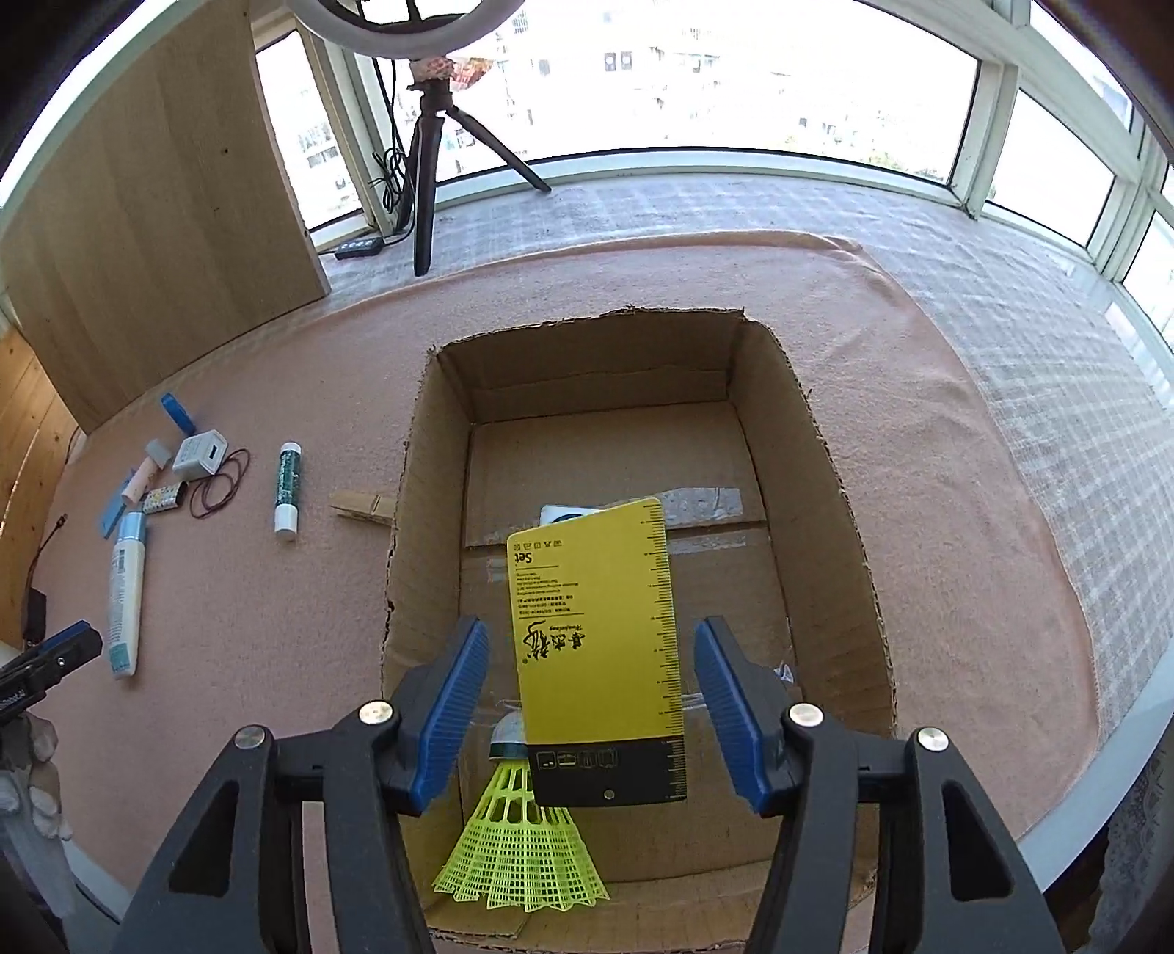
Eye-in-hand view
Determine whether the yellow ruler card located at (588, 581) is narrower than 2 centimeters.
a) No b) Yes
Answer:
a
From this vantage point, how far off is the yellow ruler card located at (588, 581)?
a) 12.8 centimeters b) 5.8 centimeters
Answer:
a
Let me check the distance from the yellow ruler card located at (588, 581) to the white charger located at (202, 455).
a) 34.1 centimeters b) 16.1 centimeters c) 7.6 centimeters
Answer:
a
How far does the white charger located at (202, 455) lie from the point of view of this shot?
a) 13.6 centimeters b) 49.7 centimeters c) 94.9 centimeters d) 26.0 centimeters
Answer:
d
